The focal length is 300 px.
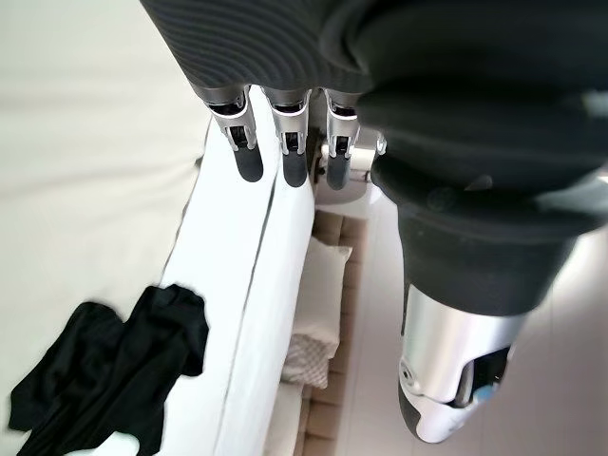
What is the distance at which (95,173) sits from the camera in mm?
359

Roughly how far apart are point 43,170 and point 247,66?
0.347 meters

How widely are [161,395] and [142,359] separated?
0.256 ft

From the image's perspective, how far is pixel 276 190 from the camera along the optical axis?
0.992 metres

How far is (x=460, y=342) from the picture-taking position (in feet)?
0.253

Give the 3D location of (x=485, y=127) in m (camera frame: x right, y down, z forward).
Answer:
(0.029, -0.020, 0.050)

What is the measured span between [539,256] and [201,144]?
0.580 meters

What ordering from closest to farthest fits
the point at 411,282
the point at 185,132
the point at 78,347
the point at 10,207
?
1. the point at 411,282
2. the point at 10,207
3. the point at 78,347
4. the point at 185,132

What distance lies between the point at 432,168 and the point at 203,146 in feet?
1.861

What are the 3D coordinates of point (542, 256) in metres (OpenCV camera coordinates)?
(0.047, 0.002, 0.063)

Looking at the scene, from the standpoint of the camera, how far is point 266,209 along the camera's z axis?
931 millimetres

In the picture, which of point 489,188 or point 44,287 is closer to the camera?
point 489,188

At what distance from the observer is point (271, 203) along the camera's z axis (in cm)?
96.0

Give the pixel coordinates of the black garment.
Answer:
(114, 375)

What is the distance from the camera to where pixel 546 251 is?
62 millimetres

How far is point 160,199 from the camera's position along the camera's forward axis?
47.0cm

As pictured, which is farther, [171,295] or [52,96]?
[171,295]

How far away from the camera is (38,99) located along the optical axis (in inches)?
11.54
